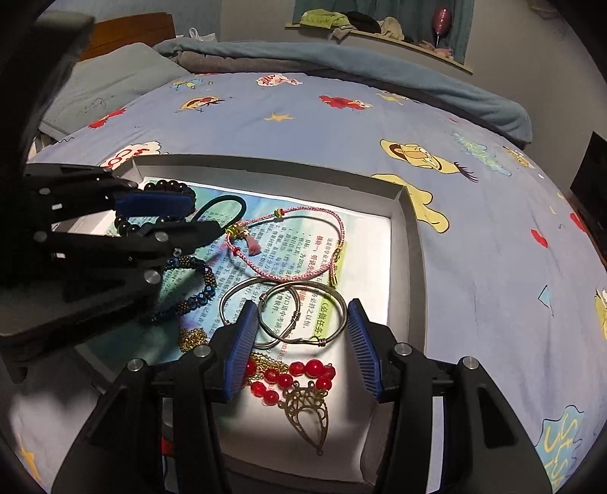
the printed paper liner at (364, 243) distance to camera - 0.17 m
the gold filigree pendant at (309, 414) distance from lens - 0.09 m
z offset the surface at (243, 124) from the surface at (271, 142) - 0.05 m
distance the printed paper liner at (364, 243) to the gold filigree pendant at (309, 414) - 0.12 m
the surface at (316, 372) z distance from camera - 0.10 m
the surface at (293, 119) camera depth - 0.36 m
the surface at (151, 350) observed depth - 0.11 m
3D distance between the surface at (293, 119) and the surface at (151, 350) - 0.39 m
